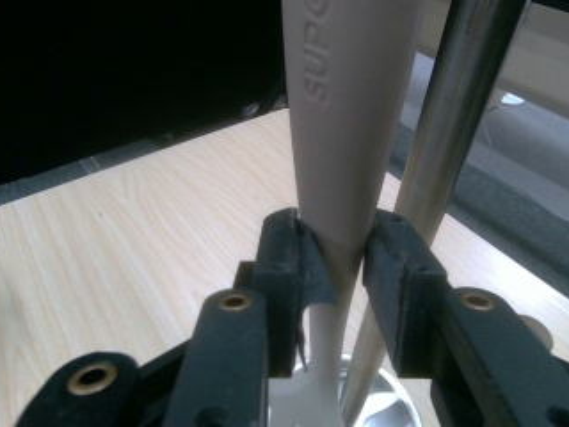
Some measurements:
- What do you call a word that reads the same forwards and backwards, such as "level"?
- It is called a palindrome.
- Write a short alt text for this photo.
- Black gripper holding a grey handle
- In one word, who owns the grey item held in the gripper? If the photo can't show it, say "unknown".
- Unknown
- Checking: how far is the pole at (456, 107) from my camera right now (centimeters)?
- 13.6 cm
- Checking: how far is the spot at (77, 32) from my camera right now (centimeters)?
- 64.6 cm
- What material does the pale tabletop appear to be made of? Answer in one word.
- Wood
